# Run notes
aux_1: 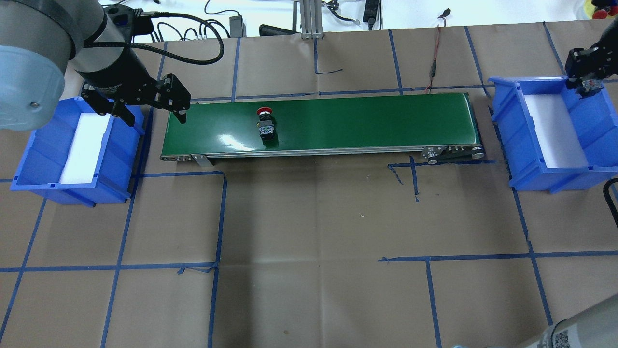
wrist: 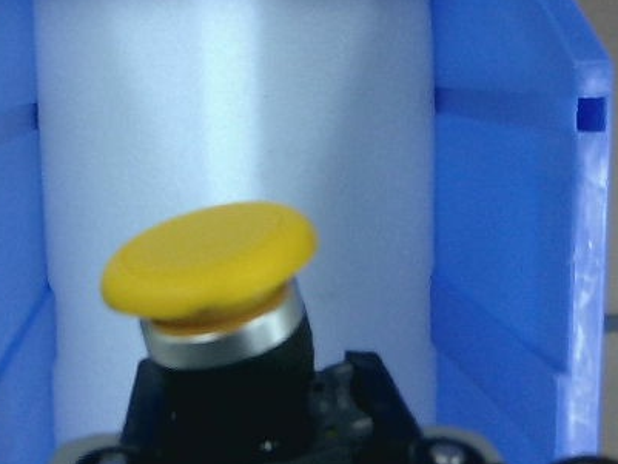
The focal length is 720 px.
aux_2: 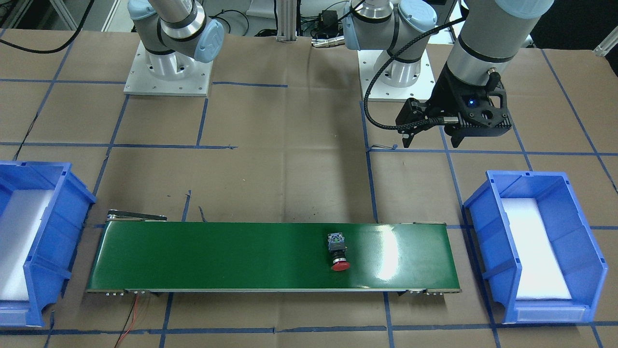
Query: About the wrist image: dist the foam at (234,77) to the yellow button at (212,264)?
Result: 7.2 inches.
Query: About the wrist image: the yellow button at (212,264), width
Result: 1.7 inches.
